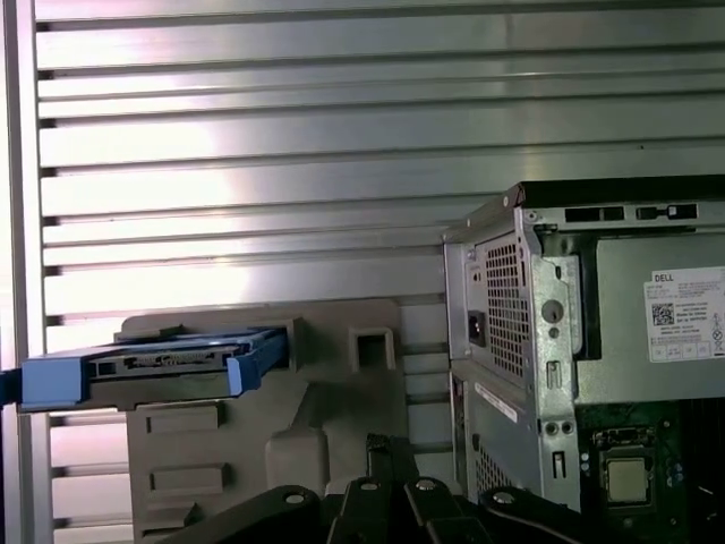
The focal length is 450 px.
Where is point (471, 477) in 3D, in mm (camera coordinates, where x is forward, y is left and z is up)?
(297, -73, -134)

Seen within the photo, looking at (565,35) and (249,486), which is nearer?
(249,486)

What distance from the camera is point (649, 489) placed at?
0.338m

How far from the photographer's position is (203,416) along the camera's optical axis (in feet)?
1.109

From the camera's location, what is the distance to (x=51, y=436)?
35.2cm

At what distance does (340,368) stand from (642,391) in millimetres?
210

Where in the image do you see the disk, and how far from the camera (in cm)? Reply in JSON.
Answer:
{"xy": [146, 363], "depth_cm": 20.4}

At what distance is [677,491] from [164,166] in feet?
1.567

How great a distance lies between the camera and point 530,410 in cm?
19.4

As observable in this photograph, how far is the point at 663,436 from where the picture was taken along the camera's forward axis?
343mm

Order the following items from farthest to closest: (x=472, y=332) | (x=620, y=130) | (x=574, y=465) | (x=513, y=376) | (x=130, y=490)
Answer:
(x=620, y=130) → (x=130, y=490) → (x=472, y=332) → (x=513, y=376) → (x=574, y=465)

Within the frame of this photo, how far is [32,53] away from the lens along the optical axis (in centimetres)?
36.1

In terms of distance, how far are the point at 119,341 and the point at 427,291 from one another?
230 mm

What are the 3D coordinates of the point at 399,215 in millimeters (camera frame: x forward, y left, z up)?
(365, -29, 50)

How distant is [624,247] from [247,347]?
7.32 inches

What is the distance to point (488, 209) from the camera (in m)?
0.237

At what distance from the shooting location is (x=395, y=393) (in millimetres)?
355

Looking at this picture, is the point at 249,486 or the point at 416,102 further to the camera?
the point at 416,102
